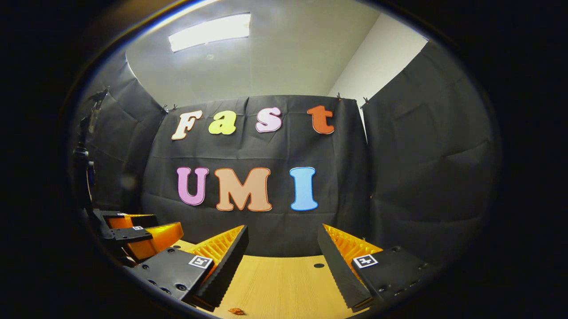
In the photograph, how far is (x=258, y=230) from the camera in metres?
0.766

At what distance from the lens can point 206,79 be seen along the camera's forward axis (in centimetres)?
178.9

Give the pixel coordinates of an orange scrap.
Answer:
(236, 310)

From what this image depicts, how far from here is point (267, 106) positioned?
103.6cm

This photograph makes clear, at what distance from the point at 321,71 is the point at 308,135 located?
71.10 inches

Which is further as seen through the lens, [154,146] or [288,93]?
[288,93]

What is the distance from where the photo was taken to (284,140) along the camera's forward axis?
0.908 meters

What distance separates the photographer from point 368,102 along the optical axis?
829 millimetres

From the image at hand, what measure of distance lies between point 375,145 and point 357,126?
21.9 cm

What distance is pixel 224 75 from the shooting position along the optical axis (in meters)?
1.757

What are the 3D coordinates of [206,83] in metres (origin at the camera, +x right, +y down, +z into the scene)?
(-1.275, -1.802, 1.902)

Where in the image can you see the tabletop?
[284, 284]

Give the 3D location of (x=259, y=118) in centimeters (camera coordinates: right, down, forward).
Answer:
(-13.4, -44.7, 98.8)

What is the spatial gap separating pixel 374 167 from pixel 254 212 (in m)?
0.795

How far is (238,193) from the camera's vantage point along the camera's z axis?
827mm

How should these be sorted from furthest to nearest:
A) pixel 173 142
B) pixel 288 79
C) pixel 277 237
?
pixel 288 79 > pixel 173 142 > pixel 277 237

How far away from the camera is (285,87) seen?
218.1cm

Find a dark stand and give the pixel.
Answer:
[84, 168]

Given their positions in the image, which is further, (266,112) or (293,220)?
(266,112)

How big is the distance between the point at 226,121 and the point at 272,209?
0.791 metres
